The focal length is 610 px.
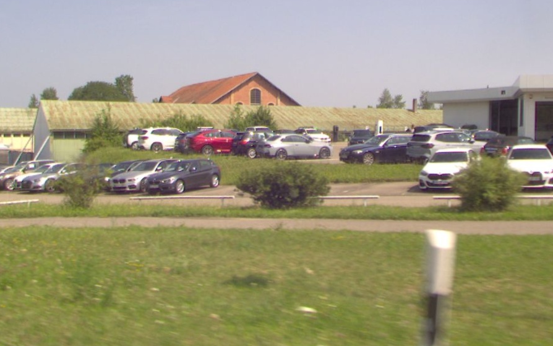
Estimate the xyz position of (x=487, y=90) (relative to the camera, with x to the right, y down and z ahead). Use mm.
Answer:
(21753, -8234, 62342)

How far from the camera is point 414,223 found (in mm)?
13608

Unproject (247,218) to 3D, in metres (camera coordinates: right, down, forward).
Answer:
(-0.69, 1.05, 14.64)

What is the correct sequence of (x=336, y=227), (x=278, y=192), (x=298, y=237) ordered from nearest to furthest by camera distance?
(x=298, y=237)
(x=336, y=227)
(x=278, y=192)

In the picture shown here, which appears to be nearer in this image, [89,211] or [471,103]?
[89,211]

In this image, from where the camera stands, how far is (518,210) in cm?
1459

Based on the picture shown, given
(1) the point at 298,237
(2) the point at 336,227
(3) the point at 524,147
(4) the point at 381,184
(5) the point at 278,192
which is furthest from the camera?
(4) the point at 381,184

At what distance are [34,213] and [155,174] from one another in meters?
13.0

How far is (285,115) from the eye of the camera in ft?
245

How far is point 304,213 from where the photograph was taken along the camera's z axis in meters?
15.2

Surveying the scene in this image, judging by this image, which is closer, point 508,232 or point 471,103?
point 508,232

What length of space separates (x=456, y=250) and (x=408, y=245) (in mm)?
885

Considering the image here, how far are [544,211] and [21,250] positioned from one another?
11.1 meters

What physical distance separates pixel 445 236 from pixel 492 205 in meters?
4.15

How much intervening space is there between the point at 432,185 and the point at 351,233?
1091 cm

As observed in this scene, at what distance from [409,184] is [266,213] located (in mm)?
10899

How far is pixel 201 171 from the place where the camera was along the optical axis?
28.4 m

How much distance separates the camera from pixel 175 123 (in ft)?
168

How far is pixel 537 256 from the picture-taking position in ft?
30.3

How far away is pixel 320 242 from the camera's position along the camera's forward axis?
10.7m

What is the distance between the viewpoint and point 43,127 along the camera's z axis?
212ft

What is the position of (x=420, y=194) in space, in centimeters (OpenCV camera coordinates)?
(509, 70, 2160)
